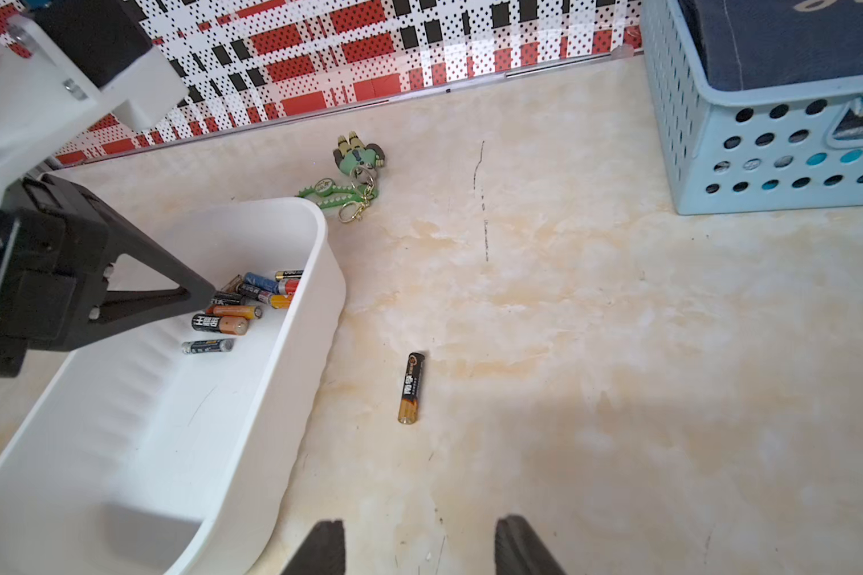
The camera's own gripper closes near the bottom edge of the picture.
> Distance-wise, which is closer to the fingertips: the light-blue basket located at column 750, row 149 or the black-and-gold battery located at column 412, row 377? Return JSON.
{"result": "black-and-gold battery"}
